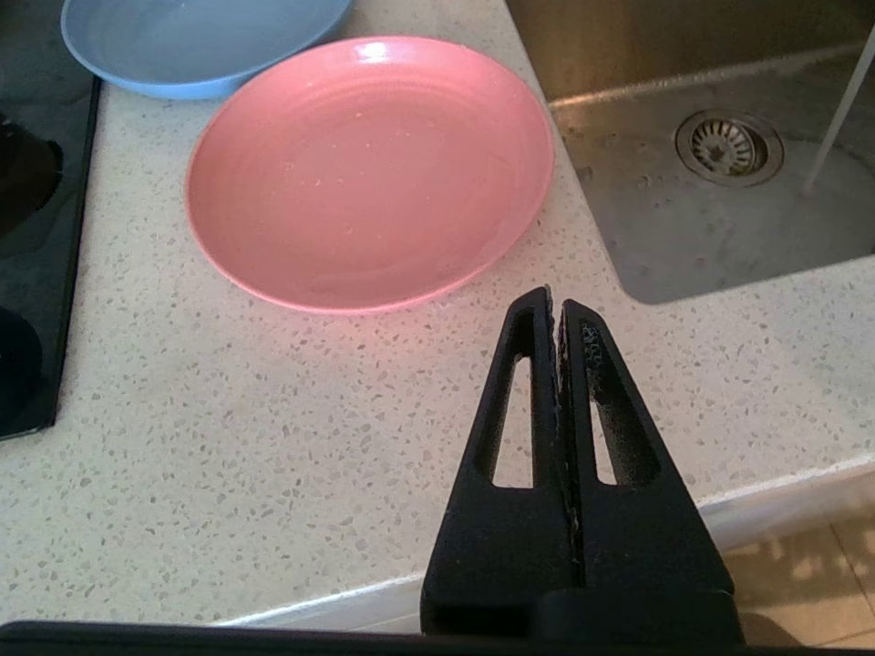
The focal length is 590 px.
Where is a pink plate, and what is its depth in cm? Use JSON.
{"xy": [375, 156], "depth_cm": 37.2}
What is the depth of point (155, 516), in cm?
26.8
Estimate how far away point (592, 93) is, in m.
0.677
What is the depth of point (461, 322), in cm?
31.0
